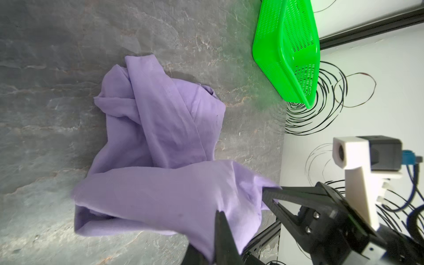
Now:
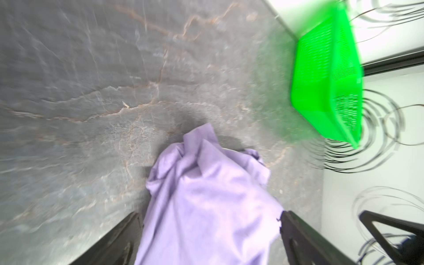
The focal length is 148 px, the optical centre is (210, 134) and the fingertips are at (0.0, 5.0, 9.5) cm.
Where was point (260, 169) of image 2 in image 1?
[214, 101]
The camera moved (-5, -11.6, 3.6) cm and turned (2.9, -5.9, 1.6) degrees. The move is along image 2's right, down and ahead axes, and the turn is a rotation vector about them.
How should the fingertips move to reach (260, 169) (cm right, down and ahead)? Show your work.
Same point in image 1: (214, 101)
Lens distortion: small, but non-square pixels can throw off triangulation
Estimated depth ≈ 27.1 cm
Right of the camera ≈ 9.0 cm
Down from the camera ≈ 6.0 cm
From the fingertips = (right, down, depth) − fingertips = (9.0, 6.0, 27.1) − (0.0, 5.0, 9.5) = (9.0, 1.0, 17.6) cm
Between the fingers? no
